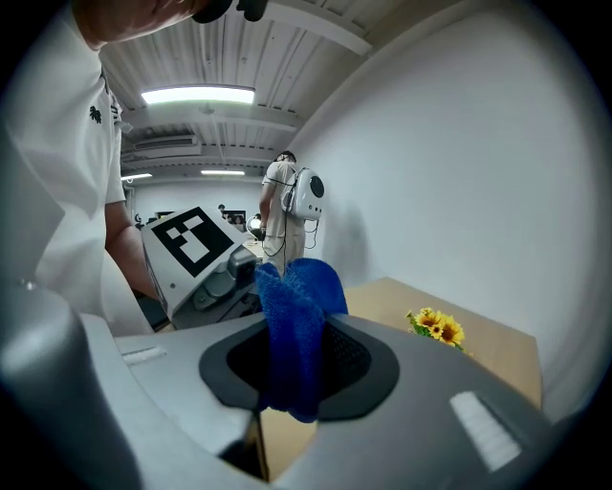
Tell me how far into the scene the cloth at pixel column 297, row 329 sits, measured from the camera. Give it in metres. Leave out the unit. 0.073
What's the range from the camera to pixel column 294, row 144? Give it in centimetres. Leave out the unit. 235.4
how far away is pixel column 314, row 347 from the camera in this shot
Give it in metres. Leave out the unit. 0.073
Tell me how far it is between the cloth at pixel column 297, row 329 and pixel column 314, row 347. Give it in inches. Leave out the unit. 0.6
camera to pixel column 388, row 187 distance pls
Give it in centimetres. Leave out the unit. 89.6
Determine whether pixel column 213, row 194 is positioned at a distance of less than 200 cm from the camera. no
